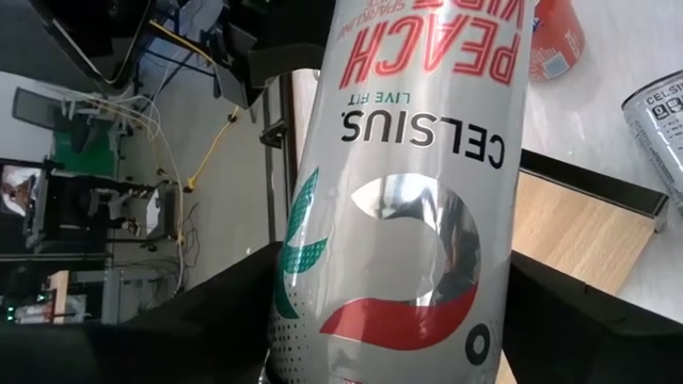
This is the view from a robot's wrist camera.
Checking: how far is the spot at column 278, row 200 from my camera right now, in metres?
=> Approximately 2.146 m.
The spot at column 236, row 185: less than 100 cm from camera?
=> Nope.
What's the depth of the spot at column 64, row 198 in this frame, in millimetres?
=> That's 3026 mm.
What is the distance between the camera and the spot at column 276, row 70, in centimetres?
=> Around 14.7 cm.
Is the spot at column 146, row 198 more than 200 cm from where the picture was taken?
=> Yep.
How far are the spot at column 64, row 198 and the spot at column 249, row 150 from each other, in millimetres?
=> Approximately 1920 mm.
